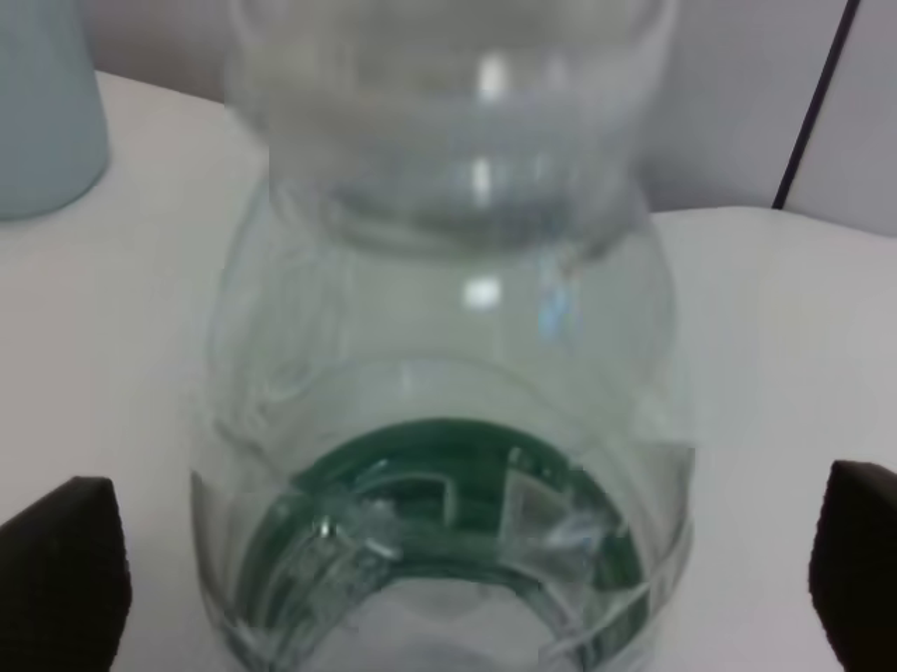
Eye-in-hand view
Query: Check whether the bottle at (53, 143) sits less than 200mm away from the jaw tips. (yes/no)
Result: No
